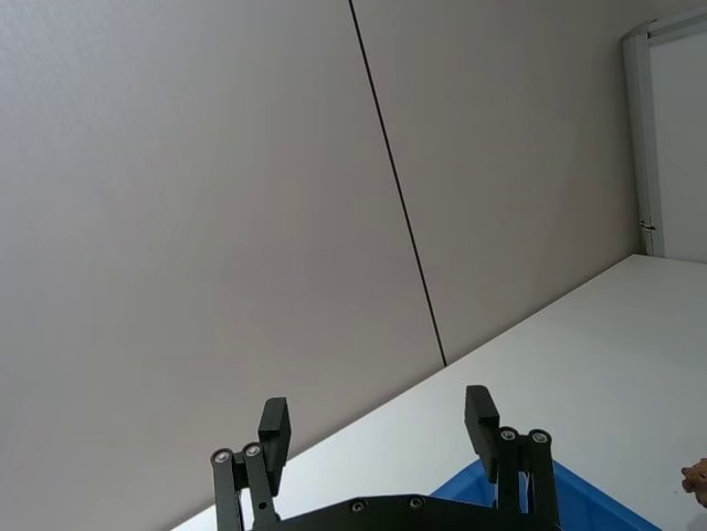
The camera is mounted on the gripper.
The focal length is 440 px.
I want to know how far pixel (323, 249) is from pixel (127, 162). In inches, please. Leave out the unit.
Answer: 8.4
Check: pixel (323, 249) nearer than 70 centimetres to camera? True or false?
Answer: true
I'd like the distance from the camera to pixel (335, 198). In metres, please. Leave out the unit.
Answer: 0.493
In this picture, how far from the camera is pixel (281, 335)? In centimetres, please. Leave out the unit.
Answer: 48.6
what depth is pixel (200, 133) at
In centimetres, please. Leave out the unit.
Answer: 42.0
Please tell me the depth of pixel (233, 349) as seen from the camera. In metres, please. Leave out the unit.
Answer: 0.463
